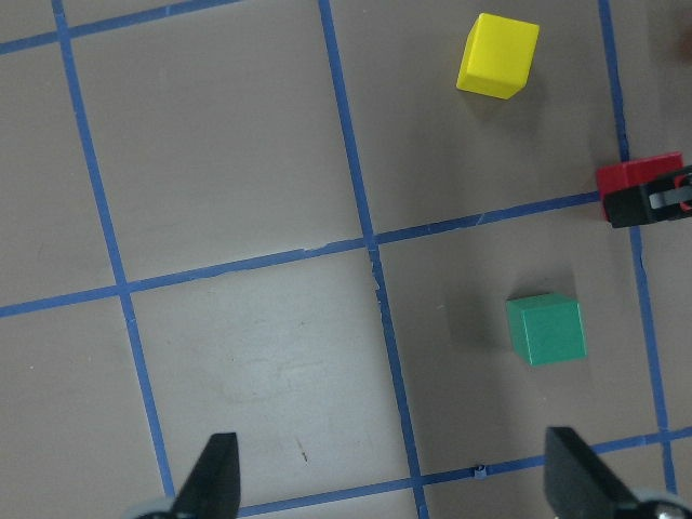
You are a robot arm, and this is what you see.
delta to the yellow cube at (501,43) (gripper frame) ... Right: 10.6 centimetres; up: 20.2 centimetres; forward: 26.3 centimetres
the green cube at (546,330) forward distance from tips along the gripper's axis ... 26.2 centimetres
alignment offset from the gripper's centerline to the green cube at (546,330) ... Right: 15.2 centimetres; down: 3.0 centimetres
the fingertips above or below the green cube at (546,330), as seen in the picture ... Below
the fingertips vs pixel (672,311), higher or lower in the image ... Lower
